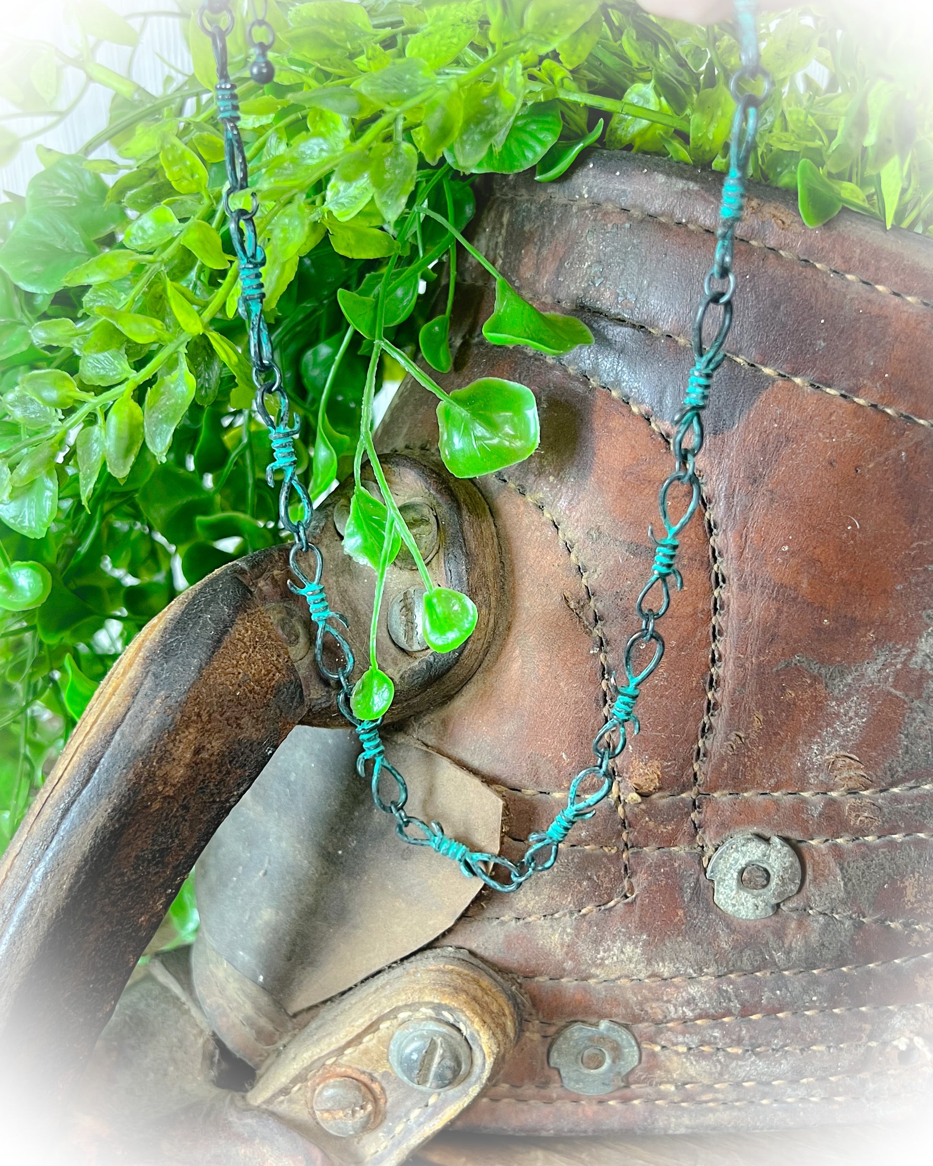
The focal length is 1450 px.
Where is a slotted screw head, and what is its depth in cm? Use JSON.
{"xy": [429, 1055], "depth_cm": 25.3}
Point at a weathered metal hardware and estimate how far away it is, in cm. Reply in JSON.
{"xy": [594, 1056], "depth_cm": 26.7}
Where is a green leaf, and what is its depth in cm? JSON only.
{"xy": [532, 324], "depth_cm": 24.0}
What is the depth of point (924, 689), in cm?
25.4
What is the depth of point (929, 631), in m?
0.252
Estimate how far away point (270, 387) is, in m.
0.237
